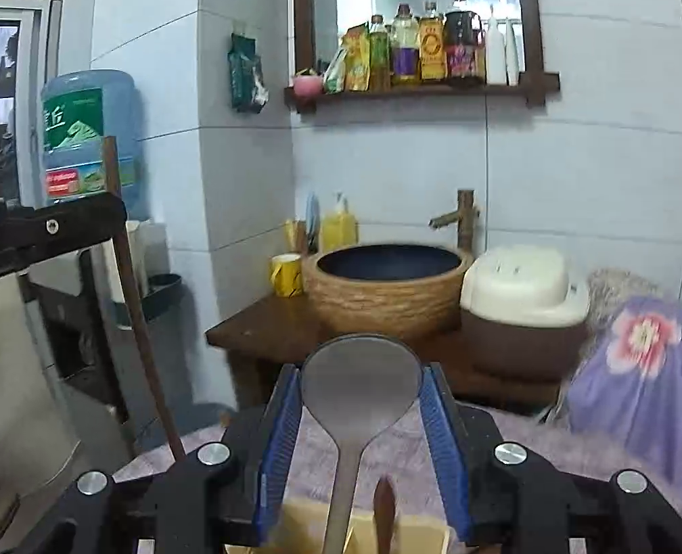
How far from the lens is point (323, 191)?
125.6 centimetres

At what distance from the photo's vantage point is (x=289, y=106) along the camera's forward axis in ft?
3.985

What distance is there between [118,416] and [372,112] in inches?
42.47

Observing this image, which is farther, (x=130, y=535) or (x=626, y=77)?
(x=626, y=77)

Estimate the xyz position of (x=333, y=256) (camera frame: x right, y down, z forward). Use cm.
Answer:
(-1.8, -5.1, 105.1)

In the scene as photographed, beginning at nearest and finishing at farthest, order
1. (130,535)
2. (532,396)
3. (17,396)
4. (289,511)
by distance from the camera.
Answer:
(130,535), (289,511), (532,396), (17,396)

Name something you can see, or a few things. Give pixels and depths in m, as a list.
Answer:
- rice cooker [522,293]: 0.617 m
- purple cloth [653,408]: 0.527 m
- wooden spoon [383,529]: 0.248 m
- metal spoon [352,414]: 0.118 m

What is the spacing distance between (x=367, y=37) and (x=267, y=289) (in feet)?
2.507

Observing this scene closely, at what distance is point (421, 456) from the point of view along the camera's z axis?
20.36 inches

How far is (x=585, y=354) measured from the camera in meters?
0.658

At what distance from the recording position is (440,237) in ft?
3.757

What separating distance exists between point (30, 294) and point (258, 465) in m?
1.217

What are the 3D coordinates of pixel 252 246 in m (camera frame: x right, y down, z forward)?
(-0.244, -0.084, 1.132)

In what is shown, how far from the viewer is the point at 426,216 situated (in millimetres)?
1146

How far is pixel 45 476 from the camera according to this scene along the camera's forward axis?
941mm

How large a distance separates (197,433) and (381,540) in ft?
1.393

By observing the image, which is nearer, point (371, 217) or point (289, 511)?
point (289, 511)

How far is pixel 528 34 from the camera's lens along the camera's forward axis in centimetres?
84.8
